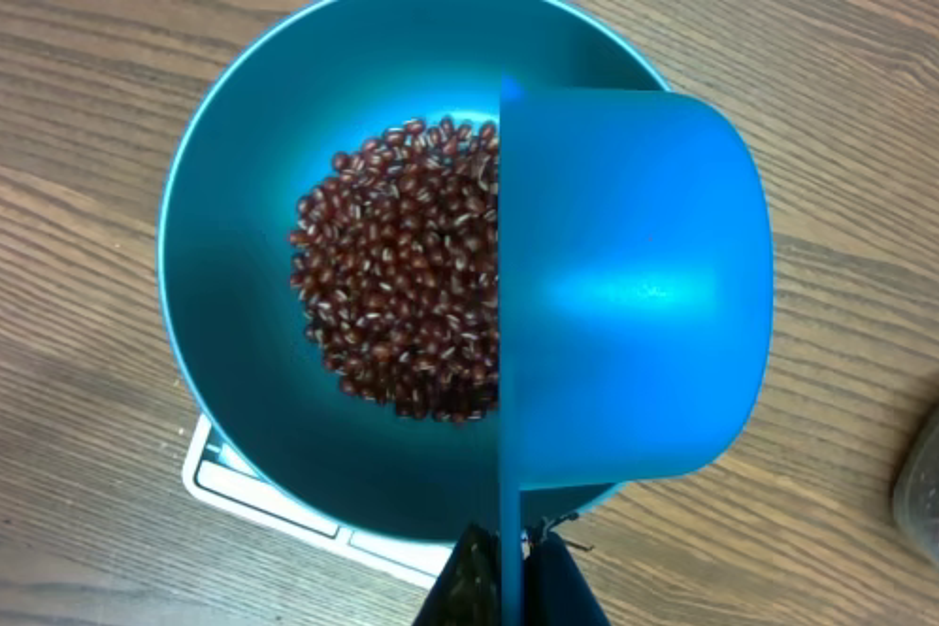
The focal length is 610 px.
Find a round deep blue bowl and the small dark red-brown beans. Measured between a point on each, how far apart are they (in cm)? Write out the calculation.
Round deep blue bowl: at (230, 210), depth ≈ 19.6 cm
Small dark red-brown beans: at (400, 264), depth ≈ 22.2 cm
Offset in the image plane ≈ 5.2 cm
Depth offset = 22.2 − 19.6 = 2.6 cm
Total distance = √(offset in the image plane² + depth offset²) = √(5.2² + 2.6²) = 5.8 cm
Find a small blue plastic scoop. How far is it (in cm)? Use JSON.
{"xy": [636, 283], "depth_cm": 9.1}
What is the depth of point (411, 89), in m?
0.217
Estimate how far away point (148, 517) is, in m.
0.283
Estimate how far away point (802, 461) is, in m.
0.305
